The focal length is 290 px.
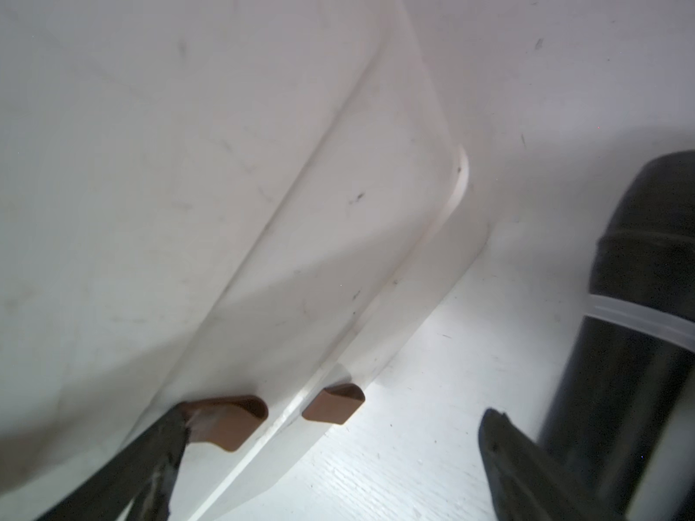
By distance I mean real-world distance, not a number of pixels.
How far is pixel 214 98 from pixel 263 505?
27.3cm

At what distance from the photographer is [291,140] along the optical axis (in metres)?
0.062

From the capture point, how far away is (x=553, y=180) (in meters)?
0.175

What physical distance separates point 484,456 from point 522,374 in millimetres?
84

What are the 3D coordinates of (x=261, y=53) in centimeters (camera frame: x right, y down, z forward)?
(-1.5, -3.4, 5.0)

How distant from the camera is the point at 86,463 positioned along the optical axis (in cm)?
7.9

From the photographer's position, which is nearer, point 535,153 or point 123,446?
point 123,446

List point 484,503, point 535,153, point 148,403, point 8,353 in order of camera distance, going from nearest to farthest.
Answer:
point 8,353
point 148,403
point 484,503
point 535,153

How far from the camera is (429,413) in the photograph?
181 mm

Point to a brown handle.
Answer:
(228, 420)

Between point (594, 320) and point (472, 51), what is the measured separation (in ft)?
0.610

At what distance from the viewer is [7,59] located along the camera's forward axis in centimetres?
3.4

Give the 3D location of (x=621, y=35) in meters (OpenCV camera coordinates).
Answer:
(0.152, -0.117, 0.174)

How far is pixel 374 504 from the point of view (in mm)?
186

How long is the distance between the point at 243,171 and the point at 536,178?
0.180 metres

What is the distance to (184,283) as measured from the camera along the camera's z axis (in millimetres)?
68

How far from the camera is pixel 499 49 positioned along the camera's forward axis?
8.14 inches
